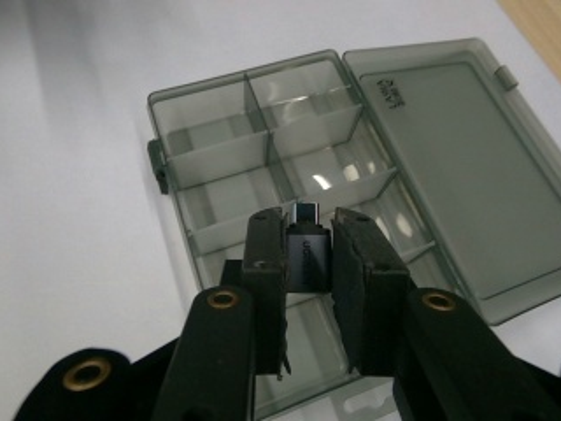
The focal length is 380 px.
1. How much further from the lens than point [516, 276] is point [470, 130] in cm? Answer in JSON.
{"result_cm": 4.1}
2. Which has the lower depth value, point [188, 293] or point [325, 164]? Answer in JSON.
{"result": "point [188, 293]"}
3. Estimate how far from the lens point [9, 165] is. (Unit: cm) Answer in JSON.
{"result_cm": 25.6}
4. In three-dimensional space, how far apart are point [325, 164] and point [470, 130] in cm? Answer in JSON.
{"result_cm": 11.7}
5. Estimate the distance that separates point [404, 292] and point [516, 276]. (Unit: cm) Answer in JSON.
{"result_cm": 22.6}
